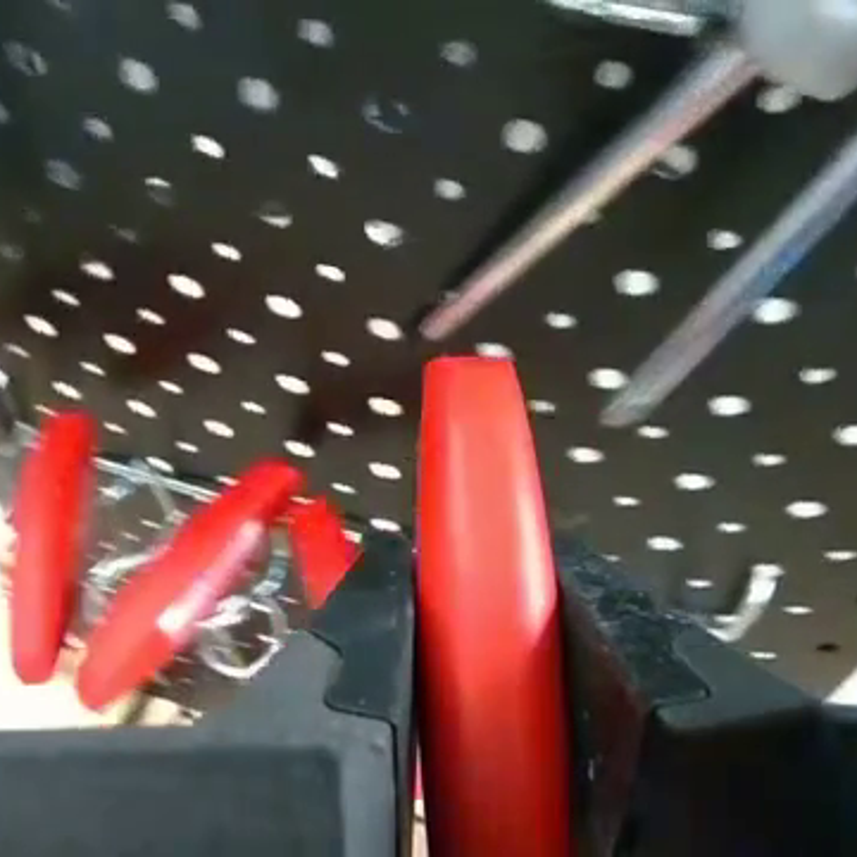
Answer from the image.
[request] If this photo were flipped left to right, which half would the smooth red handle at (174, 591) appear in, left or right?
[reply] right
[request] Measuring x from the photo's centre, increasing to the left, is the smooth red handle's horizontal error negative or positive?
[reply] positive
